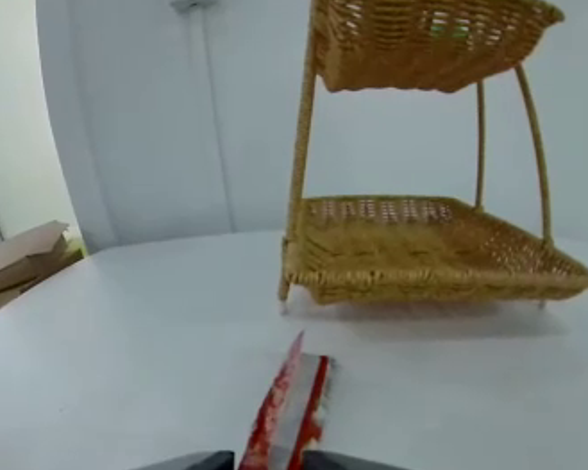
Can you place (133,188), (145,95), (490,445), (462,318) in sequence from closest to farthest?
(490,445)
(462,318)
(145,95)
(133,188)

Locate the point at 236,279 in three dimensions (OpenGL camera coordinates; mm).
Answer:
(-63, -47, -290)

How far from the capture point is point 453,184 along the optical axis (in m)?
0.551

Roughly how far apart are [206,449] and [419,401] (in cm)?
11.5

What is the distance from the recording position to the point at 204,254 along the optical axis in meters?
0.393

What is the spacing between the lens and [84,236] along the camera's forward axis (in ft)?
1.845

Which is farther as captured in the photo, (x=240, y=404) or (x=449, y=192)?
(x=449, y=192)

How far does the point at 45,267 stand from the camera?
1.394 feet

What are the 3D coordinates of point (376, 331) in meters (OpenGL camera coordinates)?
(0.061, -0.067, -0.183)

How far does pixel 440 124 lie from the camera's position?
0.523 meters

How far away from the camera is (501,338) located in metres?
0.164

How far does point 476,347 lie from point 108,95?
72.7 cm

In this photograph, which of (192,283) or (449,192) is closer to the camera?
(192,283)

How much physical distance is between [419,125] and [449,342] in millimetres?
480

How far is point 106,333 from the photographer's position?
0.670ft

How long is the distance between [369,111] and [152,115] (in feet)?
1.381

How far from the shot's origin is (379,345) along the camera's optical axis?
0.549 feet
